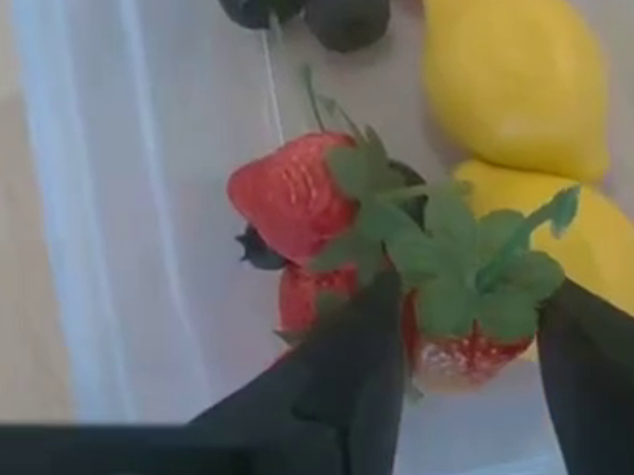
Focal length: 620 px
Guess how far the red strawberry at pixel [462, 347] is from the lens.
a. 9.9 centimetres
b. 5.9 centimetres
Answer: a
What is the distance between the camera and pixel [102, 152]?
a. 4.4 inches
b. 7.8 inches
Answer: b
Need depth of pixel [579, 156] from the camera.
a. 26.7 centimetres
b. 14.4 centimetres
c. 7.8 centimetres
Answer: b
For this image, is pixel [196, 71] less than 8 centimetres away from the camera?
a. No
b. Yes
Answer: a
